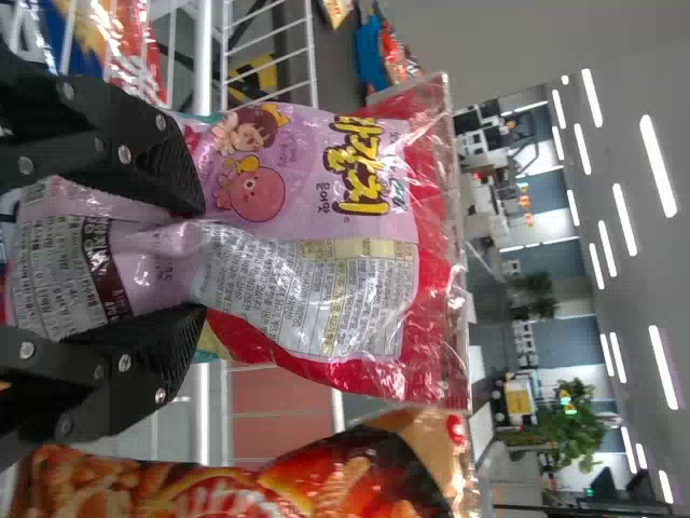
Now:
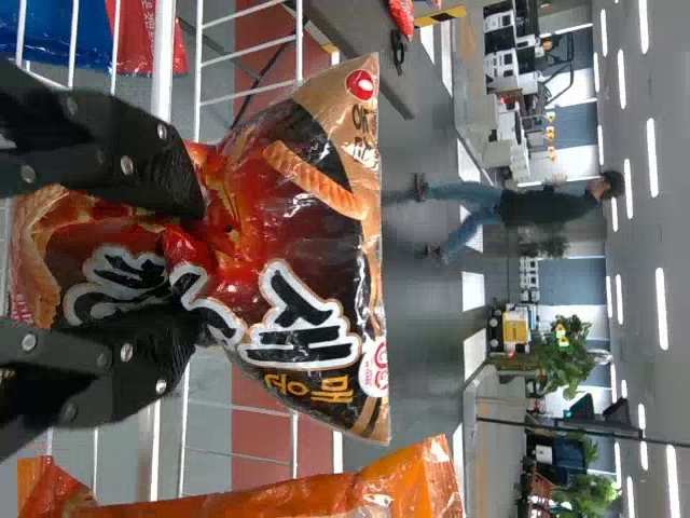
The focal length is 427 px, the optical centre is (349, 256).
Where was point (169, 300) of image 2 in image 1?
moved
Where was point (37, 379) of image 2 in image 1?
on the gripper
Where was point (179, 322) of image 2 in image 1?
on the gripper
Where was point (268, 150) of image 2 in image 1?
moved
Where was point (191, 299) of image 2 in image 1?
moved
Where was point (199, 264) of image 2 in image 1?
moved
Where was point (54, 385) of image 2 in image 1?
on the gripper
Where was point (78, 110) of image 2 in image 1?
on the gripper
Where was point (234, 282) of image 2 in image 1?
moved
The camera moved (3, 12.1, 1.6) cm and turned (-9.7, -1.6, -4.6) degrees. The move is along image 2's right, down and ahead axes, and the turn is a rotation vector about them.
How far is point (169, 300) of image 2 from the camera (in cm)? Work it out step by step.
In image 1: it moved, so can't triangulate
Depth ≈ 15.1 cm
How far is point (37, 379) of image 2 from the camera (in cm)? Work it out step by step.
In image 1: it moves with the camera, so can't triangulate
Depth ≈ 10.1 cm
